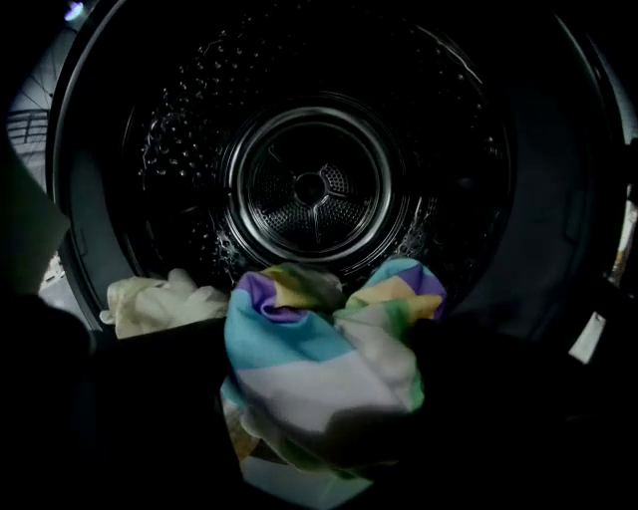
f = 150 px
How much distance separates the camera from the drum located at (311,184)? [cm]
44.5 cm.
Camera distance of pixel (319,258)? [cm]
48.6 cm.
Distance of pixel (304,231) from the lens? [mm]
483 mm.
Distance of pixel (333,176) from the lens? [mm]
432 mm.
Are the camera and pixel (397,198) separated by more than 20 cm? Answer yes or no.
Yes.
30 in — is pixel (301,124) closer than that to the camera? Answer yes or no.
Yes.
